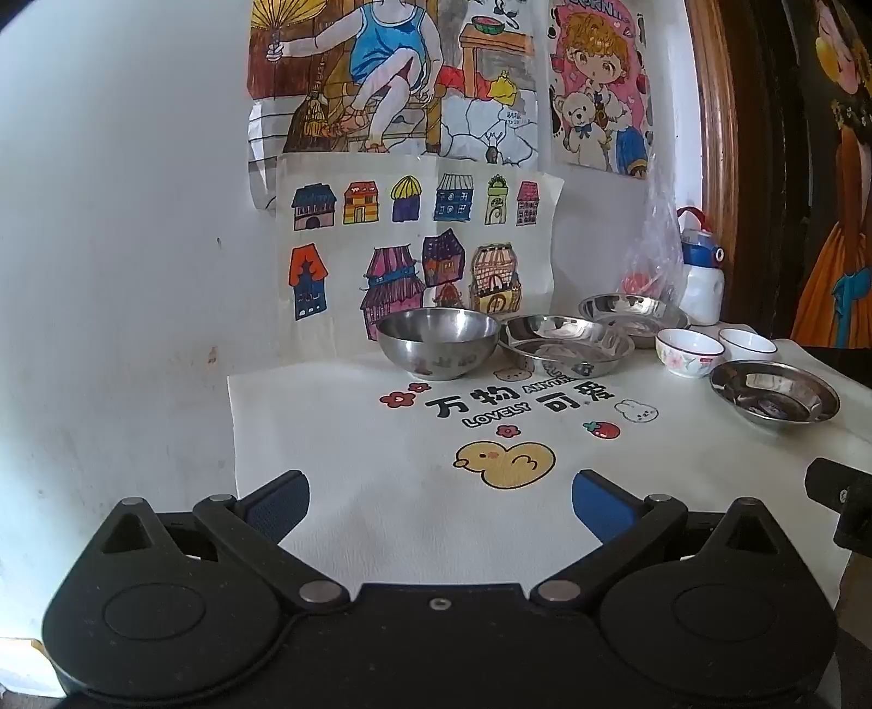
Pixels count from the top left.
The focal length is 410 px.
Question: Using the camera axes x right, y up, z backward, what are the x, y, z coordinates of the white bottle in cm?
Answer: (42.8, 13.4, -55.0)

